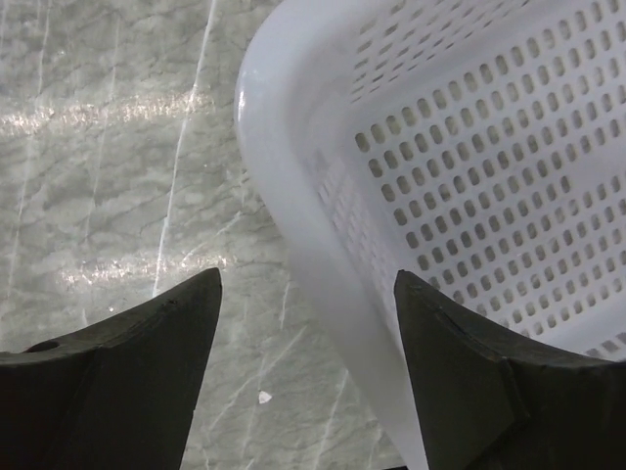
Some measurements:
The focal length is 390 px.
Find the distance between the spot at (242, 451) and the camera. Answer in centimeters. About 25.6 centimetres
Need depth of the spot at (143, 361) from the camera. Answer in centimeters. About 8.9 centimetres
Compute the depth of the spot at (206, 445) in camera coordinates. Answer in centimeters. About 25.2 centimetres
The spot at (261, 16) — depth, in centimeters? About 19.5 centimetres
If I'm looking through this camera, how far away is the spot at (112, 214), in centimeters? About 21.2 centimetres
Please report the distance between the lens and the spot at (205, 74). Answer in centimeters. About 19.9 centimetres
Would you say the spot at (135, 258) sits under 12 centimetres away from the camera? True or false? False
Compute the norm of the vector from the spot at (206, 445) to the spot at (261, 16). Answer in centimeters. About 26.1 centimetres
